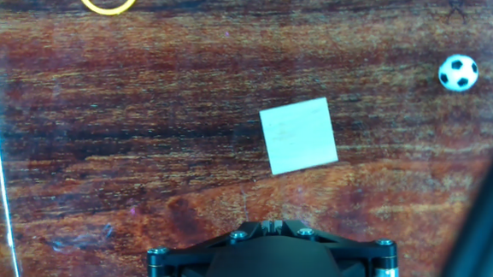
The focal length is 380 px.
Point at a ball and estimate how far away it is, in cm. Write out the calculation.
Position in the image: (459, 73)
Edge pixels: (445, 60), (472, 86)
Span in pixels = √((472 - 445)² + (86 - 60)²) = 37 px
Actual span ≈ 3.7 cm
Distance from the camera = focal length · actual span / span in pixels = 380 · 3.7 / 37 = 38.0 cm
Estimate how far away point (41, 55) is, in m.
0.391
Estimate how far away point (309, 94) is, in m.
0.406
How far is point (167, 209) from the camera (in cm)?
40.4
